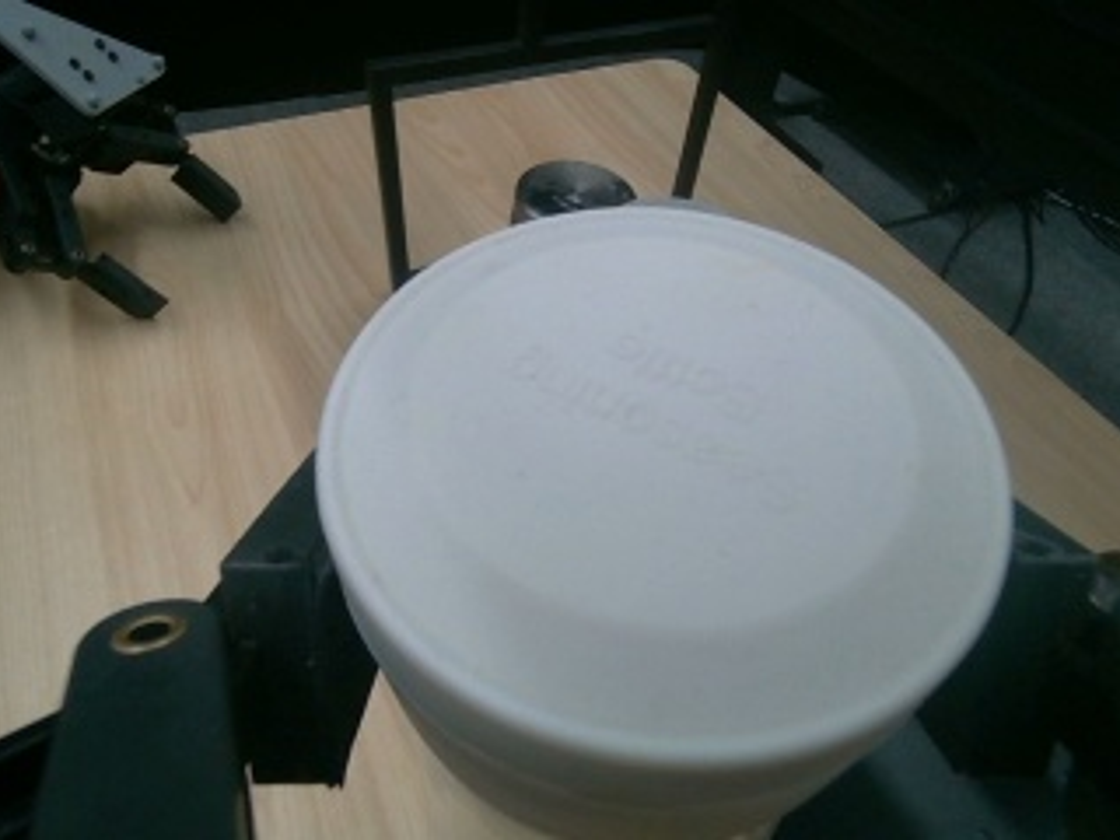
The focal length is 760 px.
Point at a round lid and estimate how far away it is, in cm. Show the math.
Position in the image: (666, 477)
Endpoints: (320, 483), (1006, 483)
Span in pixels = 1006 − 320 = 686 px
Real span ≈ 5.9 cm
Distance from the camera = focal length × real span ÷ span in pixels = 760 × 5.9 ÷ 686 = 6.5 cm
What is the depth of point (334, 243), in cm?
48.1
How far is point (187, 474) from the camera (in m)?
0.362
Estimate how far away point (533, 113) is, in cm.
60.7
